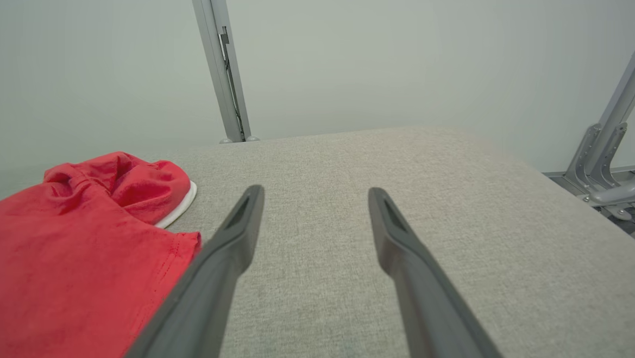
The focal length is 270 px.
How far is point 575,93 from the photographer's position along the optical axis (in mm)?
664

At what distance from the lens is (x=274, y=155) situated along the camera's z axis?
14.12 inches

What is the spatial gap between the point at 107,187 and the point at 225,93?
1.592 feet

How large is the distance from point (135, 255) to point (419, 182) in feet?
0.864

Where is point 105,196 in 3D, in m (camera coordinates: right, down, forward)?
(-0.158, 0.013, 0.196)

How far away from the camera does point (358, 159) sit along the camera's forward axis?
0.336 m

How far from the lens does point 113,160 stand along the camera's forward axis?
22.5cm

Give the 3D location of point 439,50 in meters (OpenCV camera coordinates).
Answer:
(0.283, -0.300, 0.612)

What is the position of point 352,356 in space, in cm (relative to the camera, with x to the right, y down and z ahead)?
(2.0, 10.2, 15.1)

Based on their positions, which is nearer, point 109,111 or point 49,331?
point 49,331

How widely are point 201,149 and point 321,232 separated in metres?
0.253

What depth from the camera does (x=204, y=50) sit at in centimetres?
58.6

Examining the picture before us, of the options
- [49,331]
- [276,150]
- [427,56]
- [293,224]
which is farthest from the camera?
[427,56]

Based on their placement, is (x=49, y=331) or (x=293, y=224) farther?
(x=293, y=224)

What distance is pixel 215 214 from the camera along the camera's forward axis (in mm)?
252

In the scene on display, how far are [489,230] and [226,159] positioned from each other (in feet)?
1.000

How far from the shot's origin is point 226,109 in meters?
0.664

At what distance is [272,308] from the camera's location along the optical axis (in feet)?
0.570

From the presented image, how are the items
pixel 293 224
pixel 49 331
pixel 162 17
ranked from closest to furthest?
pixel 49 331 → pixel 293 224 → pixel 162 17

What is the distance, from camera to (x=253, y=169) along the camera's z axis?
0.324m

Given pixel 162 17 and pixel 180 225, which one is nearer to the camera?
pixel 180 225

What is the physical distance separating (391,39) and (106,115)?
0.700 metres

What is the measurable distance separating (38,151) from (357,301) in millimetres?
923
